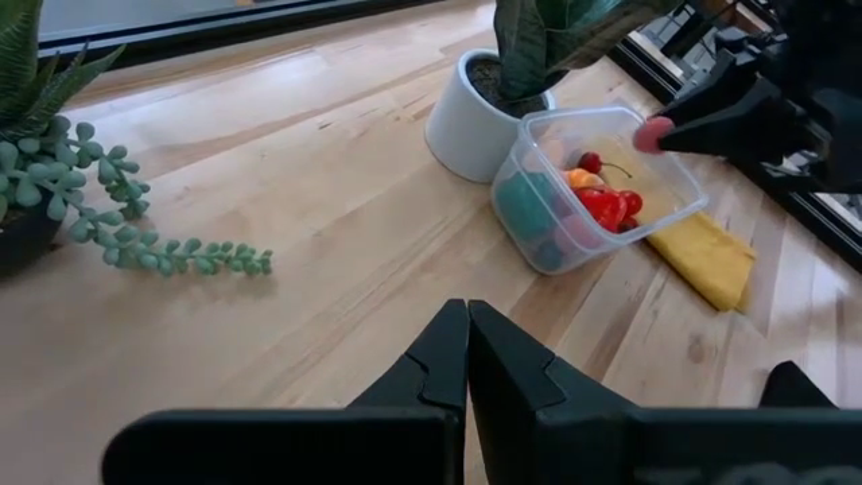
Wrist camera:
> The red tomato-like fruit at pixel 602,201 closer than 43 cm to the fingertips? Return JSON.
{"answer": true}
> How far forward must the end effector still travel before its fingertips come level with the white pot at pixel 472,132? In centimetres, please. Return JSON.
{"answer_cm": 27.4}
